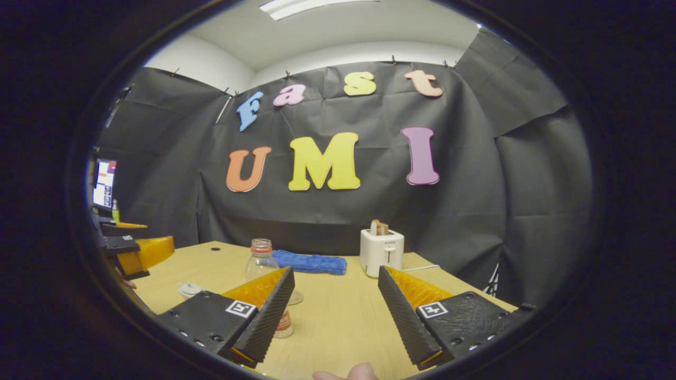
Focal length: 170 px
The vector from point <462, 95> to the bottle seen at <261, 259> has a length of 121.4 cm.
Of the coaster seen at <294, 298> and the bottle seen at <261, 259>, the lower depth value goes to the bottle.
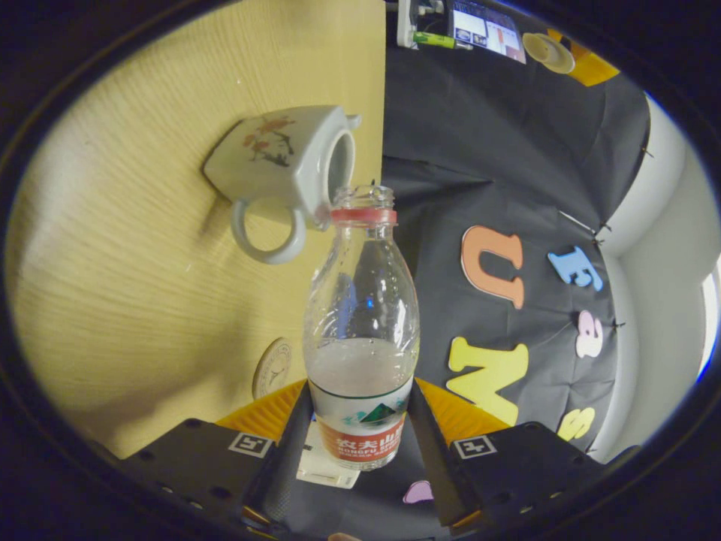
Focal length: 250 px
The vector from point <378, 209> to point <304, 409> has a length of 12.2 cm.
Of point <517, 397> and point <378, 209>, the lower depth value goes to point <378, 209>.
